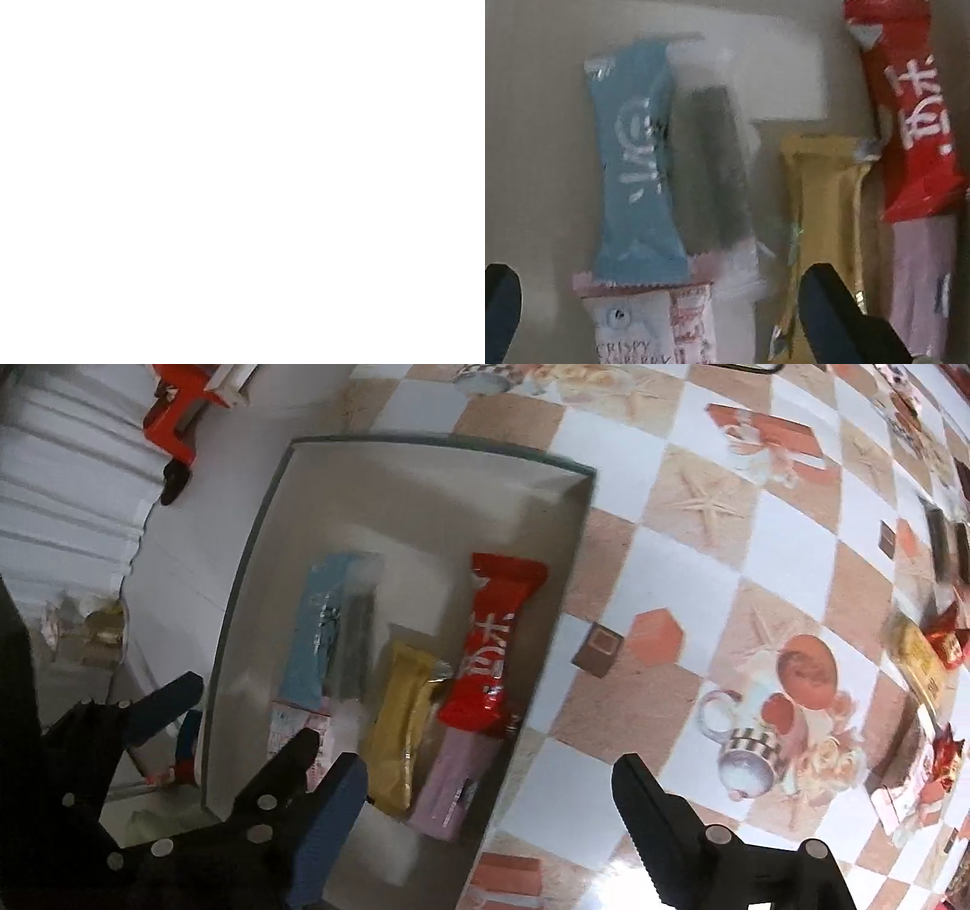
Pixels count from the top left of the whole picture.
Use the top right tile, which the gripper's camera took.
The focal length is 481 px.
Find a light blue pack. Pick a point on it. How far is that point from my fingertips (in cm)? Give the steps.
Where the fingertips would meet: pixel (657, 273), depth ≈ 13.1 cm
Light blue pack: pixel (634, 163), depth ≈ 18.8 cm
Forward = object depth − fingertip depth = 18.8 − 13.1 = 5.7 cm
Right of the fingertips ≈ -0.9 cm
Down from the fingertips ≈ -2.9 cm
Straight-line distance = √(forward² + right² + down²) = √(5.7² + (-0.9)² + (-2.9)²) = 6.5 cm
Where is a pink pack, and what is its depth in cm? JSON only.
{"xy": [925, 281], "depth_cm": 16.3}
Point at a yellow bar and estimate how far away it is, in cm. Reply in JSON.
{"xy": [815, 225], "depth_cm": 17.3}
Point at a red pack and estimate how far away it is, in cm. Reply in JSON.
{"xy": [909, 109], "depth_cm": 16.5}
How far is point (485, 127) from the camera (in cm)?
20.3
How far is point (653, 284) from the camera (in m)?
0.18
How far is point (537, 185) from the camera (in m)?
0.21
